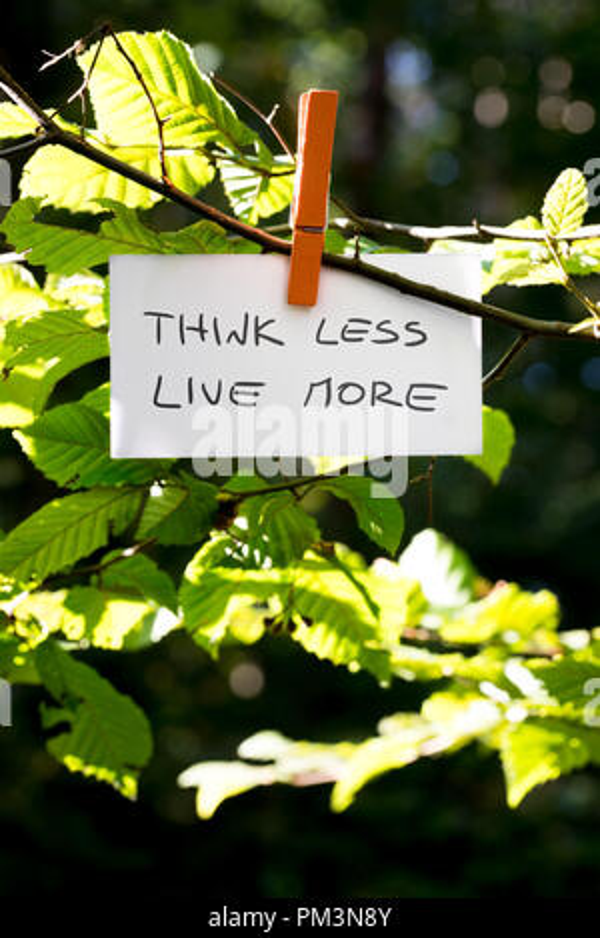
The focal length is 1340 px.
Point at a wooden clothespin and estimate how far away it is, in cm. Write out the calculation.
Position in the image: (311, 193)
Endpoints: (303, 305), (319, 91)
Apparent size = sqrt((319 - 303)**2 + (305 - 91)**2) = 215 px
Actual size ~ 6.5 cm
Distance = focal length * actual size / apparent size = 1340 * 6.5 / 215 = 40.5 cm
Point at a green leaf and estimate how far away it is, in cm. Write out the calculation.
Position in the image: (105, 183)
Endpoints: (21, 181), (213, 171)
Apparent size = sqrt((213 - 21)**2 + (181 - 171)**2) = 192 px
Actual size ~ 6.5 cm
Distance = focal length * actual size / apparent size = 1340 * 6.5 / 192 = 45.4 cm
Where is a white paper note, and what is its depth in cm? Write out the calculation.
Position in the image: (291, 359)
Endpoints: (111, 355), (479, 367)
Apparent size = sqrt((479 - 111)**2 + (367 - 355)**2) = 368 px
Actual size ~ 11.6 cm
Distance = focal length * actual size / apparent size = 1340 * 11.6 / 368 = 42.2 cm
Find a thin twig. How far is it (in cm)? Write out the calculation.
Position in the image: (151, 103)
Endpoints: (111, 27), (171, 185)
Apparent size = sqrt((171 - 111)**2 + (185 - 27)**2) = 169 px
Actual size ~ 5.0 cm
Distance = focal length * actual size / apparent size = 1340 * 5.0 / 169 = 39.6 cm
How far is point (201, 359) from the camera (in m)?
0.42
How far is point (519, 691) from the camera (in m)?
0.53
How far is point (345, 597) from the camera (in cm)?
48.8
